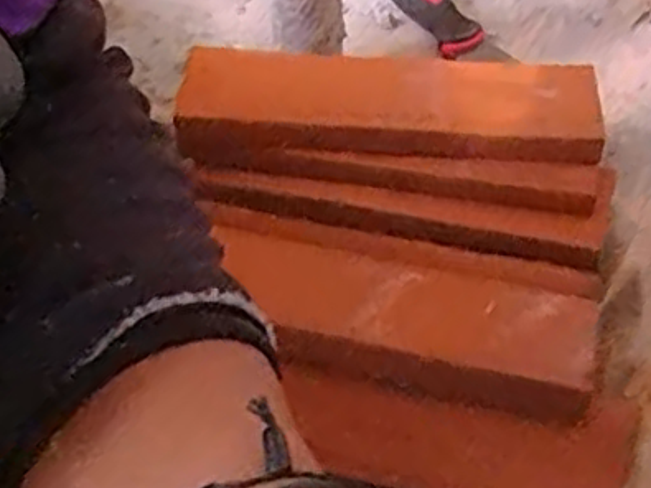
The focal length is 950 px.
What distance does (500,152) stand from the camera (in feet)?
1.70

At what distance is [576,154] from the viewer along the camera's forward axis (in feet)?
1.65

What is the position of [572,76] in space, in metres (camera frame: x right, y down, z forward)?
(0.141, -0.095, 0.532)

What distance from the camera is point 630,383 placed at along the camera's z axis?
48.7 cm

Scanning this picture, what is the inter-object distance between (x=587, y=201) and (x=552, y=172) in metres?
0.03

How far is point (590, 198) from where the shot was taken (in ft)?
1.66

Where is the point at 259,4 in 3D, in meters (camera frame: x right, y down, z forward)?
(-0.049, -0.178, 0.713)

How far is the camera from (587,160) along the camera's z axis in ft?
1.65

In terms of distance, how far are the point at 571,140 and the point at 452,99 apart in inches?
2.80

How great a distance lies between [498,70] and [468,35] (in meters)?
0.13

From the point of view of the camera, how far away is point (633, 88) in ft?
2.09

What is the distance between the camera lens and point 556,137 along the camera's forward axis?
20.03 inches

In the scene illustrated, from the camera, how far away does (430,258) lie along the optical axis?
0.47 metres

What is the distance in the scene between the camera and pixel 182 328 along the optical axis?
0.22 m

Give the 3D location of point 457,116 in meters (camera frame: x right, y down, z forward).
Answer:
(0.073, -0.071, 0.527)

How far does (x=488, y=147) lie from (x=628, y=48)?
8.13 inches

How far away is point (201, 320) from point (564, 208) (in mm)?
326

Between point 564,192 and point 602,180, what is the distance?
2.4 centimetres
